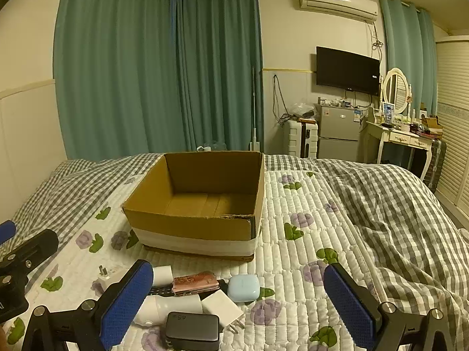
Where in the image do you see a grey checked duvet, and how far from the camera (in mm)? Format: JSON
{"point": [405, 232], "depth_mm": 252}
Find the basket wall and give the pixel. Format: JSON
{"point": null}
the pale blue case broader than 90 mm
Format: JSON
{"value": false}
